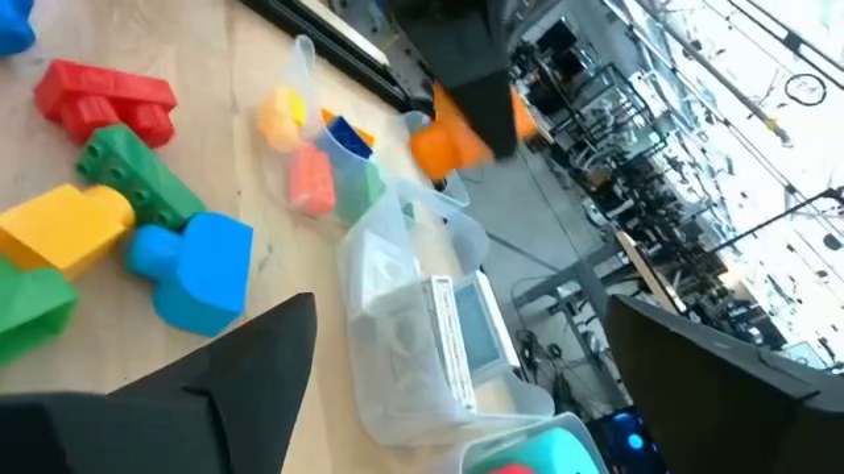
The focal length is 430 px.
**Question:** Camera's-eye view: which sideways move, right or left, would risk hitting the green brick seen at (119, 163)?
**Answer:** Left.

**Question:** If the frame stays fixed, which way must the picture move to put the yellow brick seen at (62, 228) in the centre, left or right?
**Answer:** Right.

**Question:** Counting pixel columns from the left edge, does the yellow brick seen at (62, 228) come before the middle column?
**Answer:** Yes.

